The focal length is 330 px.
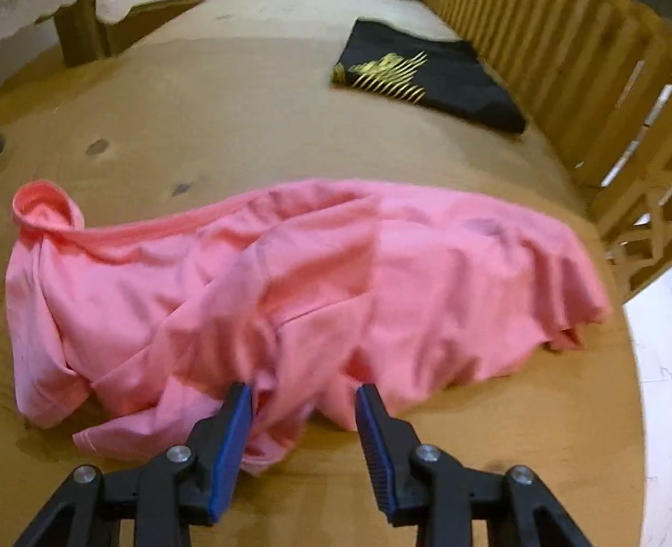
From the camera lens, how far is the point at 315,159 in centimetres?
25.2

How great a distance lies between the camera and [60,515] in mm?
38

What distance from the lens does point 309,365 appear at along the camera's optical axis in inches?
4.65

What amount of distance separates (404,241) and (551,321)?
0.111 meters

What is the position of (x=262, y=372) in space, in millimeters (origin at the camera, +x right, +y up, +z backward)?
(-27, -37, -118)

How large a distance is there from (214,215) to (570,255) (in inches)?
8.69

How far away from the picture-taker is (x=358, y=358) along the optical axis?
13.6 cm

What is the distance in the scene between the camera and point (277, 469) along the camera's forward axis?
5.17 inches

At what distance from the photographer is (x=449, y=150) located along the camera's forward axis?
289 mm

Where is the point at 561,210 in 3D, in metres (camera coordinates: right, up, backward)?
(0.236, 0.071, -0.278)

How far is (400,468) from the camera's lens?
0.072 metres

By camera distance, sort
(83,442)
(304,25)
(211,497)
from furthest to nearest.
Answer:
(304,25)
(83,442)
(211,497)

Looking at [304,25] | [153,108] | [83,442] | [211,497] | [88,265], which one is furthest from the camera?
[304,25]

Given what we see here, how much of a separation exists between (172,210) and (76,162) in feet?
0.501

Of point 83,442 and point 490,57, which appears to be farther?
point 490,57

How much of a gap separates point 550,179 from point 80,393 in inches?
17.54

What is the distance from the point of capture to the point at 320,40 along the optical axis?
43.1 cm

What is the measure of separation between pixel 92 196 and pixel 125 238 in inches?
4.05

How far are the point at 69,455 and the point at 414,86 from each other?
17.77 inches

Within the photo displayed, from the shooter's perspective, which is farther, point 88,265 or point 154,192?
point 154,192

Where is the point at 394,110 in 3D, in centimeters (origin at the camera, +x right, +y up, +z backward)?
(6.6, 17.4, -31.6)

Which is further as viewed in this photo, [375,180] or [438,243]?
[375,180]

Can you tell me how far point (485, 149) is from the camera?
30.4 centimetres
